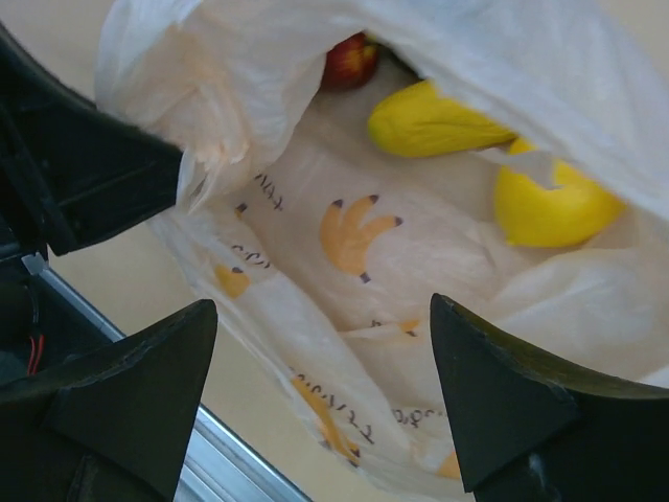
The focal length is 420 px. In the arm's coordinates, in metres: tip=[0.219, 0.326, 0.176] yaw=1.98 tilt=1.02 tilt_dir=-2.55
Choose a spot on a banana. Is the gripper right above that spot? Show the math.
Banana: at (347, 241)
Spot straight below the gripper: (383, 304)
Error right in the image ≈ -0.024 m
Error up in the image ≈ 0.046 m
Image right, in the arm's axes = (cos(yaw), sin(yaw)) = (cos(1.98), sin(1.98)) = (-0.398, 0.917)
Image up, in the arm's axes = (-sin(yaw), cos(yaw)) = (-0.917, -0.398)
Move = error right · image right + error up · image up = -0.024 · (-0.398, 0.917) + 0.046 · (-0.917, -0.398) = (-0.033, -0.040) m
Goal = tip + move = (0.219, 0.326) + (-0.033, -0.040) = (0.186, 0.286) m
Distance to move = √((-0.033)² + (-0.040)²) = 0.052 m
Lined up (within 0.02 m)? 0.052 ≥ 0.02, so no
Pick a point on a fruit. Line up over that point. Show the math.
Fruit: at (537, 217)
Spot straight below the gripper: (383, 304)
Error right in the image ≈ 0.096 m
Error up in the image ≈ 0.048 m
Image right, in the arm's axes = (cos(yaw), sin(yaw)) = (cos(1.98), sin(1.98)) = (-0.398, 0.917)
Image up, in the arm's axes = (-sin(yaw), cos(yaw)) = (-0.917, -0.398)
Move = error right · image right + error up · image up = 0.096 · (-0.398, 0.917) + 0.048 · (-0.917, -0.398) = (-0.082, 0.069) m
Goal = tip + move = (0.219, 0.326) + (-0.082, 0.069) = (0.137, 0.395) m
Distance to move = √((-0.082)² + 0.069²) = 0.107 m
Lined up to begin with (within 0.02 m)? 0.107 ≥ 0.02, so no
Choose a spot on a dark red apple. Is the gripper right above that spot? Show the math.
Dark red apple: at (351, 62)
Spot straight below the gripper: (383, 304)
Error right in the image ≈ -0.008 m
Error up in the image ≈ 0.156 m
Image right, in the arm's axes = (cos(yaw), sin(yaw)) = (cos(1.98), sin(1.98)) = (-0.398, 0.917)
Image up, in the arm's axes = (-sin(yaw), cos(yaw)) = (-0.917, -0.398)
Move = error right · image right + error up · image up = -0.008 · (-0.398, 0.917) + 0.156 · (-0.917, -0.398) = (-0.140, -0.069) m
Goal = tip + move = (0.219, 0.326) + (-0.140, -0.069) = (0.079, 0.257) m
Distance to move = √((-0.140)² + (-0.069)²) = 0.156 m
Lined up (within 0.02 m)? 0.156 ≥ 0.02, so no
